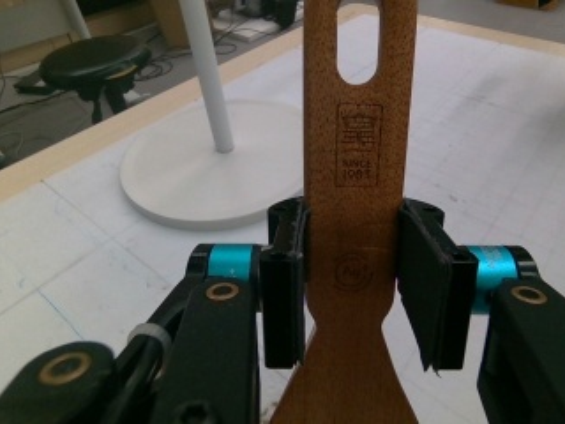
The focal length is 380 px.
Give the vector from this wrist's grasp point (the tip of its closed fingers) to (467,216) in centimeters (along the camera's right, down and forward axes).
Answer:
(14.1, -0.4, 20.7)

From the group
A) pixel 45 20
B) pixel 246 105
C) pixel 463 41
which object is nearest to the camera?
pixel 246 105

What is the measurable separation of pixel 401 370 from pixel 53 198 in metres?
0.35

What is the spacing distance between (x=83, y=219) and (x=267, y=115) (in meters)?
0.22

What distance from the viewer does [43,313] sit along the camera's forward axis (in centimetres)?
29.2

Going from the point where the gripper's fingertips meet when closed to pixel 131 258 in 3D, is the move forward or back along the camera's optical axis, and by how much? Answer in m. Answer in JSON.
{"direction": "forward", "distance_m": 0.210}

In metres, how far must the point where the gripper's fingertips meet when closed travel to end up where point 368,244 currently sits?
0.01

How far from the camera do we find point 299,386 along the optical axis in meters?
0.10

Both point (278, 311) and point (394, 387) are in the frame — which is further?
point (394, 387)

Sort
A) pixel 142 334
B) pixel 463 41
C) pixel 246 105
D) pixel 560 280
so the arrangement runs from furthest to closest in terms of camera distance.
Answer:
pixel 463 41
pixel 246 105
pixel 560 280
pixel 142 334

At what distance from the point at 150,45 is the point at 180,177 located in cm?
233.8

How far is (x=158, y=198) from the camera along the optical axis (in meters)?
0.35

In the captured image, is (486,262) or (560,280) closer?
(486,262)

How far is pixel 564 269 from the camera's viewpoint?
0.897ft

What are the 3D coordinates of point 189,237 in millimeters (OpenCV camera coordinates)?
(-78, 22, 334)

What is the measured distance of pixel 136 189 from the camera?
36.8cm

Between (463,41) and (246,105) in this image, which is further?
(463,41)

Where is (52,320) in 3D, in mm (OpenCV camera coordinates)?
(-164, 78, 287)

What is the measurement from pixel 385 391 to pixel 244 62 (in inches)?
21.96

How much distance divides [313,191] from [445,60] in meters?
0.54

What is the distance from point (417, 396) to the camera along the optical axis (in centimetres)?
22.2

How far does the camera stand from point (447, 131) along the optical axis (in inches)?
16.22

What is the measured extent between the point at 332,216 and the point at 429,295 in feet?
0.10

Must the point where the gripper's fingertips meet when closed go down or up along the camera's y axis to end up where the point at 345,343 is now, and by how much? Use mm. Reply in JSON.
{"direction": "down", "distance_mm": 27}

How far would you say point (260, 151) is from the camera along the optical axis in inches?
15.54

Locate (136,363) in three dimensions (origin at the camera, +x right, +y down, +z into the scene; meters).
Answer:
(-0.023, 0.024, 0.062)

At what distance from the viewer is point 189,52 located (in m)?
2.25
